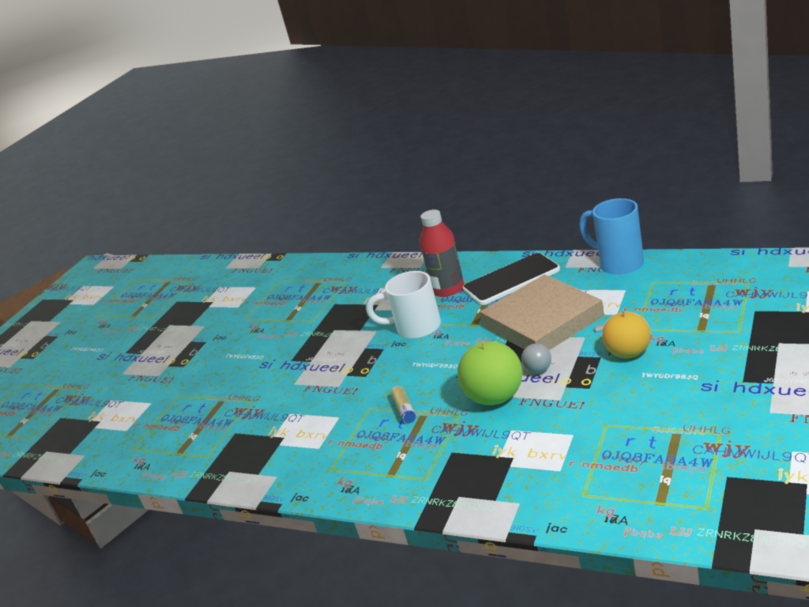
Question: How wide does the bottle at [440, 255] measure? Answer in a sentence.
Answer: From the image, the width of the bottle at [440, 255] is estimated at 0.05 m.

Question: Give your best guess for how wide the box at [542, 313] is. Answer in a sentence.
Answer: The real-world width of the box at [542, 313] is close to 0.13 m.

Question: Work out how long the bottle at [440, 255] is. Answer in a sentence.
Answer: The longest side of the bottle at [440, 255] is approximately 0.14 m.

